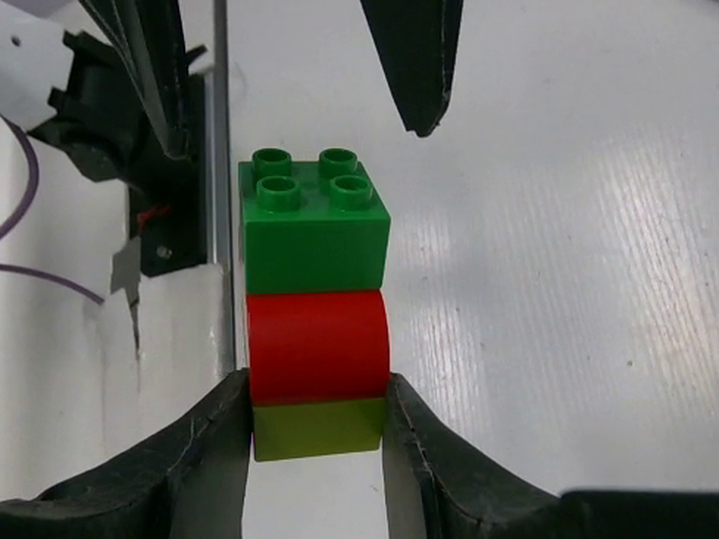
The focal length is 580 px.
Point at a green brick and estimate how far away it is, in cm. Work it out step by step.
Pixel: (315, 215)
Endpoints: (243, 222), (389, 216)
Apparent size = √((389 − 243)² + (222 − 216)²) = 146 px
True size ≈ 3.1 cm
Depth = focal length × true size ÷ apparent size = 580 × 3.1 ÷ 146 = 12.3 cm
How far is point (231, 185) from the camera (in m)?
0.516
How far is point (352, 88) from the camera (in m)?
0.479
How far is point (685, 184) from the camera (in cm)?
34.5
